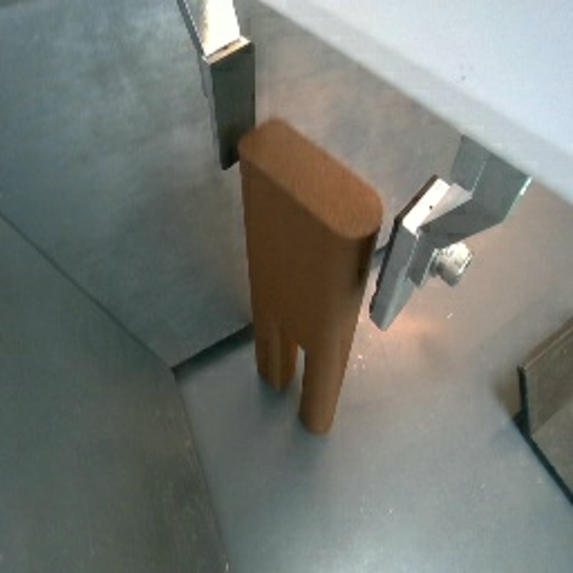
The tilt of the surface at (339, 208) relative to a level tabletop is 2°.
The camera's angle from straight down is 37°.
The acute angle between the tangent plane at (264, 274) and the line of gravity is 1°.
